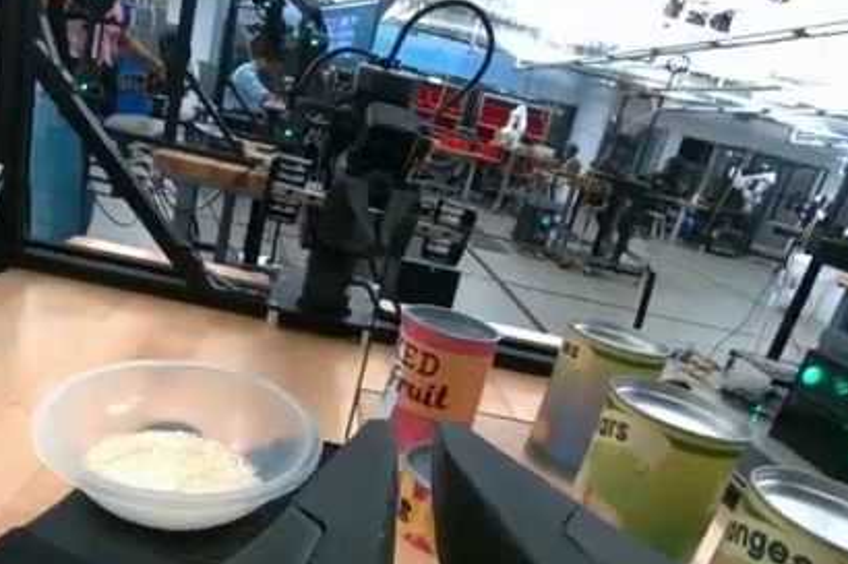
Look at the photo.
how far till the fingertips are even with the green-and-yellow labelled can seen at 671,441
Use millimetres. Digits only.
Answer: 172
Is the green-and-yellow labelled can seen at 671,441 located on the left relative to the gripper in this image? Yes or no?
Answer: No
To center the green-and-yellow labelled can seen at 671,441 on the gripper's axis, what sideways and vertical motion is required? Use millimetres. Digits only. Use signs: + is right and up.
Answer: (135, -91)
